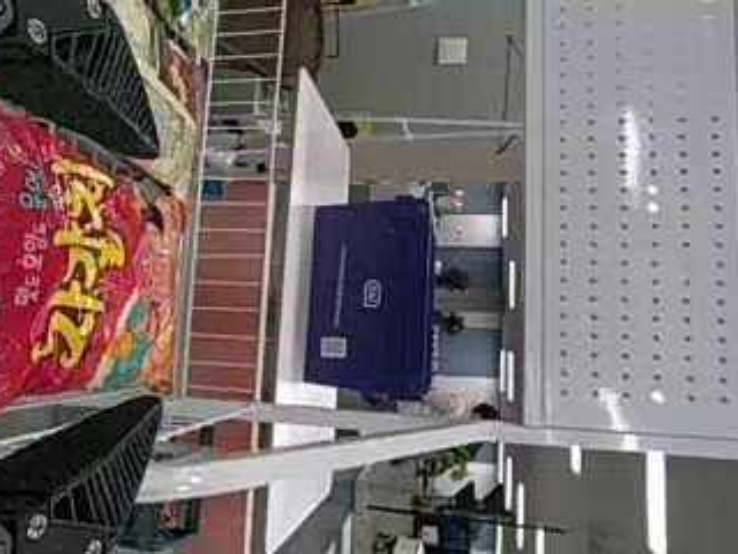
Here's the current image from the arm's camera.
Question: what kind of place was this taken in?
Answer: indoors, by some store-style shelving

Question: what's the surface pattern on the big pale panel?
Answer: It has rows of small, evenly spaced round holes.

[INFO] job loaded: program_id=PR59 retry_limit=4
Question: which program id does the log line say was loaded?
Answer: The loaded program id is PR59.

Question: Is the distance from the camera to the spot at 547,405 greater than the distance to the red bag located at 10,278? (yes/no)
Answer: yes

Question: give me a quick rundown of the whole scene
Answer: The view is turned sideways, with two black ribbed gripper fingers around a shiny snack bag with Korean lettering. Beyond it are a white wire rack and a dark blue-purple box on a white surface. A perforated light panel and an indoor space with plants and ceiling lights are also in view.

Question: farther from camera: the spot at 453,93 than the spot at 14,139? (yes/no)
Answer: yes

